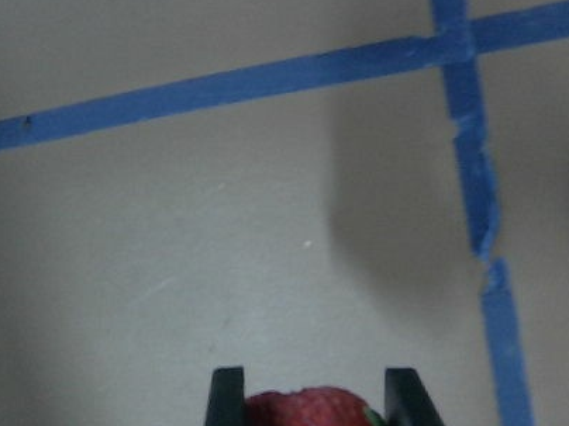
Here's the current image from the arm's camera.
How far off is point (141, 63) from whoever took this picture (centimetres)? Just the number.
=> 20.1
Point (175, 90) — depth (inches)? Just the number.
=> 7.9
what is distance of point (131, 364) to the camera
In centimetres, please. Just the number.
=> 22.4
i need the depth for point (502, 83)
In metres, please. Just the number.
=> 0.182
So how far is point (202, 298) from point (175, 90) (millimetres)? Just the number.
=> 67
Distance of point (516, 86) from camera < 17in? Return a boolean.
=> true
